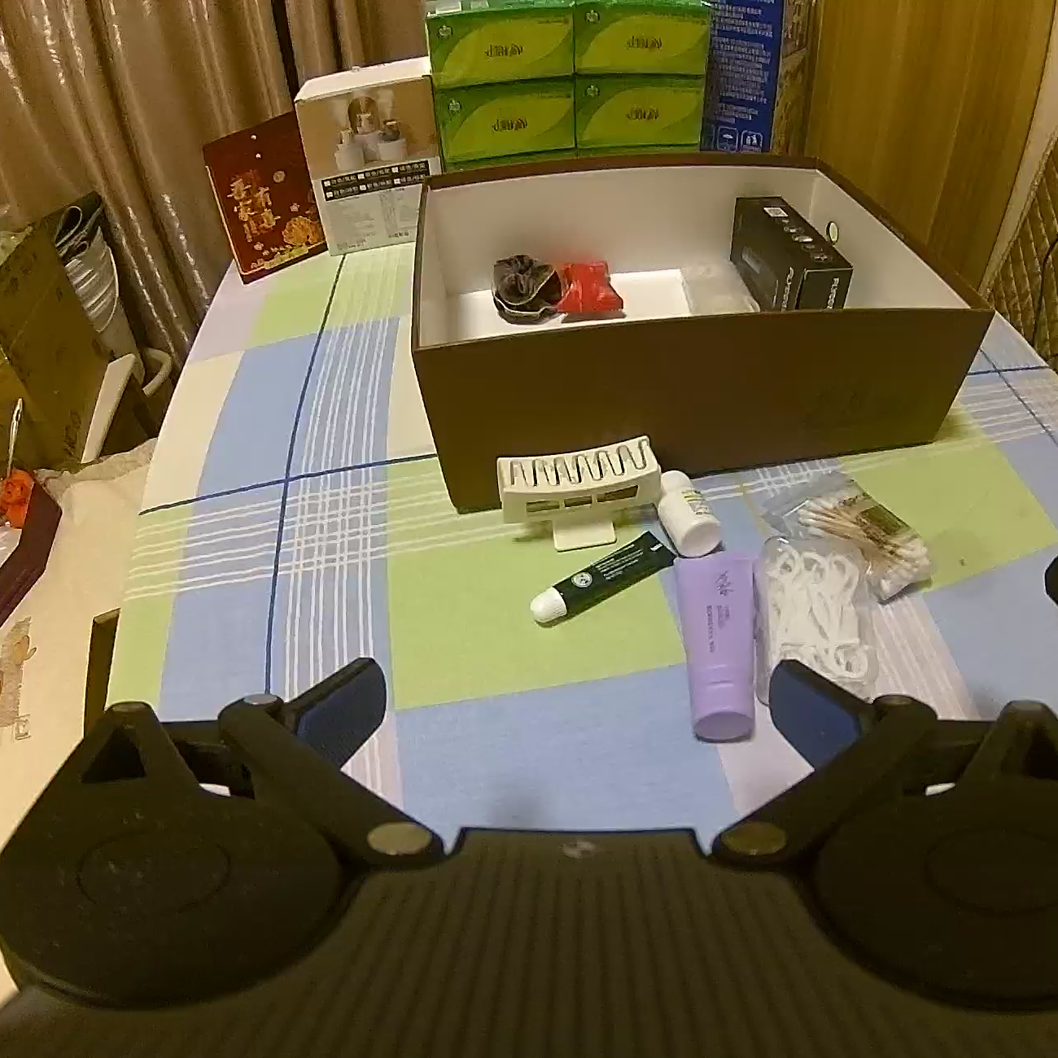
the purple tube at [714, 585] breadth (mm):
32
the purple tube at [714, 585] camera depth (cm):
30.4
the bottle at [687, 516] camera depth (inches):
12.4
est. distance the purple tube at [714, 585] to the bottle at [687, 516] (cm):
3.9
